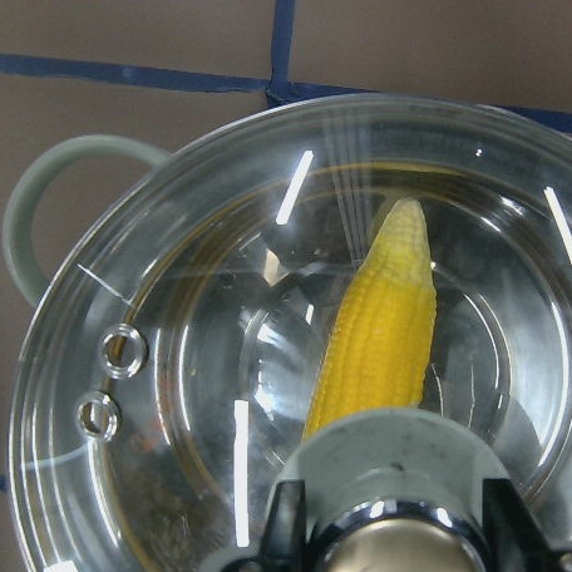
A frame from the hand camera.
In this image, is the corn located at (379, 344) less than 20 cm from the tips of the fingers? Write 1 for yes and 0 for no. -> 1
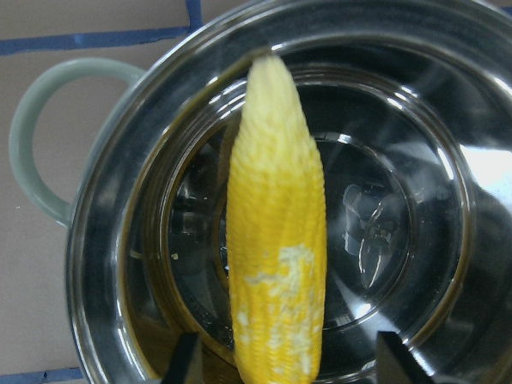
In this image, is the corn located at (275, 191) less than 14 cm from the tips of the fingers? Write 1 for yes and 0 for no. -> 1
